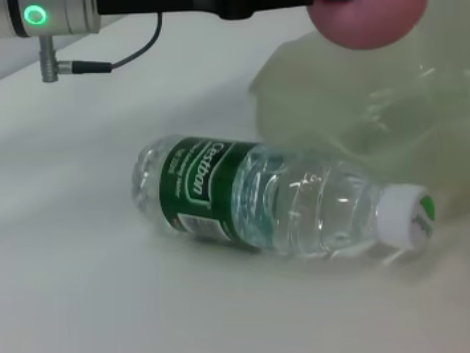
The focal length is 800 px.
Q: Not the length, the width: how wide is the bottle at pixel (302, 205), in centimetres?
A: ~5.7 cm
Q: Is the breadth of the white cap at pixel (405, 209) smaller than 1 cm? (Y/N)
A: N
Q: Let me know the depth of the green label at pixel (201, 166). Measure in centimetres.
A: ~46.2 cm
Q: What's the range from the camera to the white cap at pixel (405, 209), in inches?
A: ~15.5 in
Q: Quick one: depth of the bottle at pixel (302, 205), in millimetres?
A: ~427 mm
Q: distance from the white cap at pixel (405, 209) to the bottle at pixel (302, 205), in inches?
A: ~2.2 in
